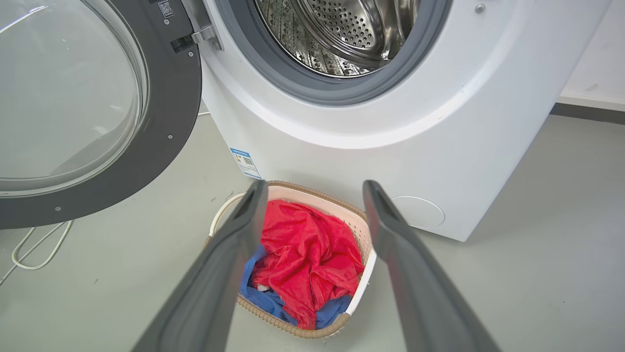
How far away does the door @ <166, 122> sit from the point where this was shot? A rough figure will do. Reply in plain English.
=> The image puts the door @ <166, 122> at a depth of 17 inches.
